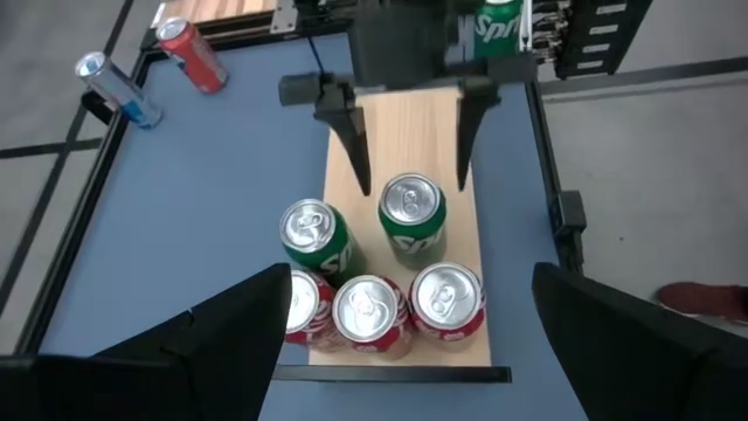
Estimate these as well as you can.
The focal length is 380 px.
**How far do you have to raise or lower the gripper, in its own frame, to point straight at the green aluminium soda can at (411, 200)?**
down by 0.049 m

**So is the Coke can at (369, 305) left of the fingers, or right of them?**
left

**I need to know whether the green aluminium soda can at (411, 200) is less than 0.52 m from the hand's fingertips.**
yep

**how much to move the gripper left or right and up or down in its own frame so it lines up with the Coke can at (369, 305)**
left by 0.017 m / down by 0.119 m

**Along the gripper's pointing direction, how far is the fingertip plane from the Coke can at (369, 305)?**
0.167 m

